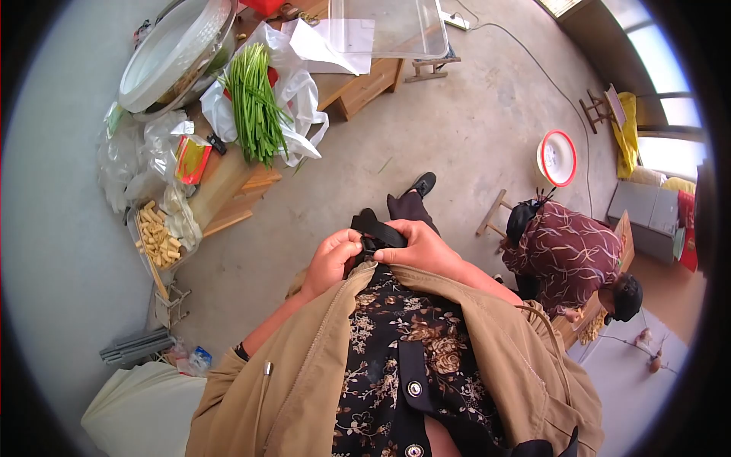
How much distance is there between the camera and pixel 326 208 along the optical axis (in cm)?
129.5

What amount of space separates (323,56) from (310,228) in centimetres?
100.7

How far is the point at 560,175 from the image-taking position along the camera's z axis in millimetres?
1094

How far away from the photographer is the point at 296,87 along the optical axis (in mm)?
456

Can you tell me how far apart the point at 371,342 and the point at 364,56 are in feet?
1.896

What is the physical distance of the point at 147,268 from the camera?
1.916 feet

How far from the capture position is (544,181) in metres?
1.175

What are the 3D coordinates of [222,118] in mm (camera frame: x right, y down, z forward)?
(-359, -271, 516)

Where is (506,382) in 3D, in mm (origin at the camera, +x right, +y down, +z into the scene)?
(121, 132, 124)

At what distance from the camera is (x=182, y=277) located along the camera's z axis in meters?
1.507

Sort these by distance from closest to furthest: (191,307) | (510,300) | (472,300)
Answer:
(472,300) → (510,300) → (191,307)

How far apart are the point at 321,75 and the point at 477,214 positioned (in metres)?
1.148

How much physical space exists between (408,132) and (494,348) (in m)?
1.202

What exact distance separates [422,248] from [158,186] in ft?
2.595

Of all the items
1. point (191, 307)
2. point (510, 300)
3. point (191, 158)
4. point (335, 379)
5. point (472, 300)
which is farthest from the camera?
point (191, 307)

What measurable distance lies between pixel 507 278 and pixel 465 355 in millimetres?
1454

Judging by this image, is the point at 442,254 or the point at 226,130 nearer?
the point at 442,254

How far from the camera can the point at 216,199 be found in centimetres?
58.9

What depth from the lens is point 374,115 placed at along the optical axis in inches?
47.07

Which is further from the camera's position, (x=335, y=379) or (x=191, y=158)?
(x=191, y=158)

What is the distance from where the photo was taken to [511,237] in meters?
0.908

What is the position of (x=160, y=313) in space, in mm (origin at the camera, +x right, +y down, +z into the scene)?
(-1550, 747, 1256)

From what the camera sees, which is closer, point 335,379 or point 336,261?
point 335,379
